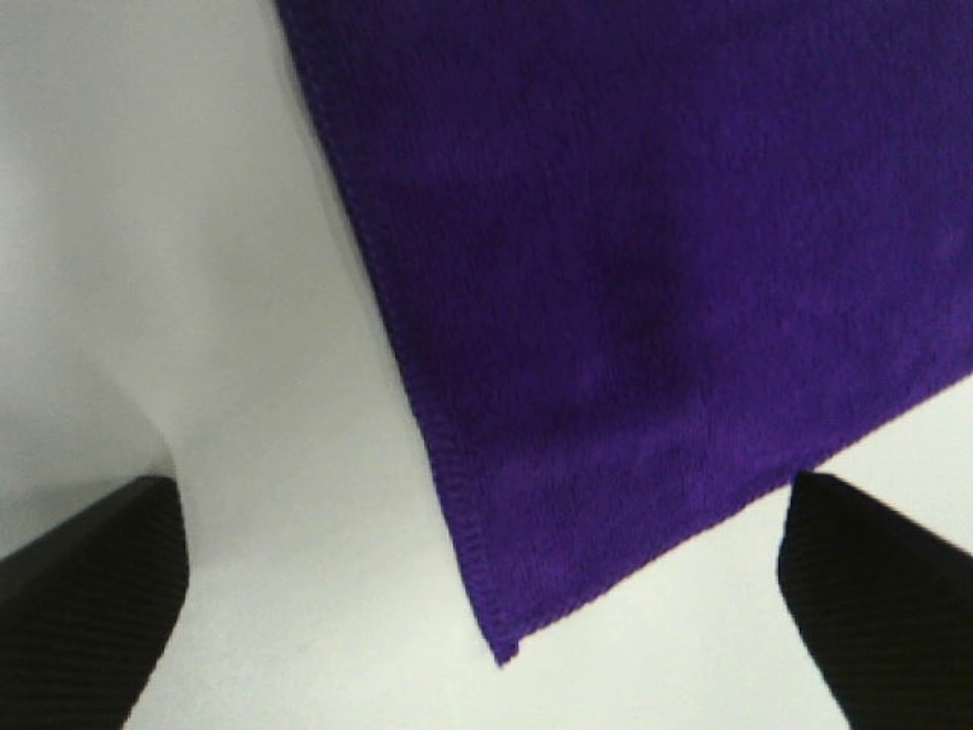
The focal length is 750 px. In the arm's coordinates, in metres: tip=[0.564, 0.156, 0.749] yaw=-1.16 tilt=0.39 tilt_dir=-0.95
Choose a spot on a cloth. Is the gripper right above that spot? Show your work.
Cloth: at (663, 231)
Spot straight below the gripper: (443, 477)
Offset right in the picture ≈ 0.045 m
Offset up in the picture ≈ 0.044 m
Picture right, in the arm's axes = (cos(yaw), sin(yaw)) = (cos(-1.16), sin(-1.16)) = (0.399, -0.917)
Picture up, in the arm's axes = (-sin(yaw), cos(yaw)) = (0.917, 0.399)
Move = offset right × picture right + offset up × picture up = 0.045 × (0.399, -0.917) + 0.044 × (0.917, 0.399) = (0.058, -0.024) m
New position = tip + move = (0.564, 0.156) + (0.058, -0.024) = (0.622, 0.132) m
Length of the move = √(0.058² + (-0.024)²) = 0.063 m
Lined up (within 0.02 m)? 0.063 ≥ 0.02, so no
